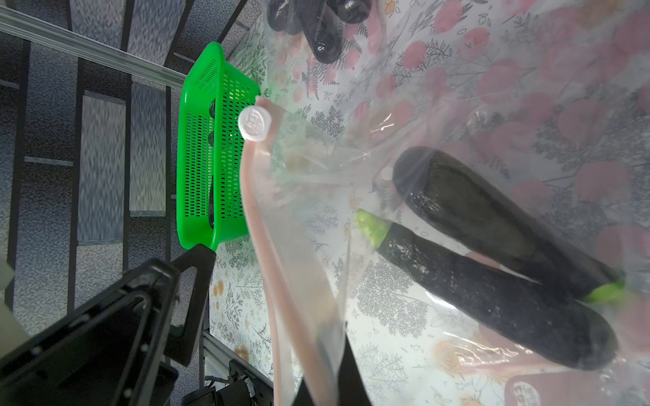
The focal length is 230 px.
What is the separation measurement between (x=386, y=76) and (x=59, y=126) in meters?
0.747

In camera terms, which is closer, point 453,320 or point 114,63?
point 453,320

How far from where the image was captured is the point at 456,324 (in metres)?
0.213

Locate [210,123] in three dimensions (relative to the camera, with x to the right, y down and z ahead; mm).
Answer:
(-317, -203, 611)

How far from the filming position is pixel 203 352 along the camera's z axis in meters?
0.679

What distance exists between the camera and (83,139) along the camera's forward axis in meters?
0.559

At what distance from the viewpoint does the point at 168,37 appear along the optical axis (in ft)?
1.906

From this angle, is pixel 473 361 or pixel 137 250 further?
pixel 137 250

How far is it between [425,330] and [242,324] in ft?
1.394

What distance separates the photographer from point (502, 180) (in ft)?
0.632

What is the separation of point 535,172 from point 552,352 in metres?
0.120

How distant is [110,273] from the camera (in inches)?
22.33

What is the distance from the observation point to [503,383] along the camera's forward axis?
18.8 cm

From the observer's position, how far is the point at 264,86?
0.475 m

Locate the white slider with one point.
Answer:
(255, 123)

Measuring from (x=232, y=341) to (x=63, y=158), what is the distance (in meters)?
0.563

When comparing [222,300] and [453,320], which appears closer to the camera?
[453,320]

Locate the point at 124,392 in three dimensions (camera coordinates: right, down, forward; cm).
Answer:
(-8.2, 7.0, 9.1)
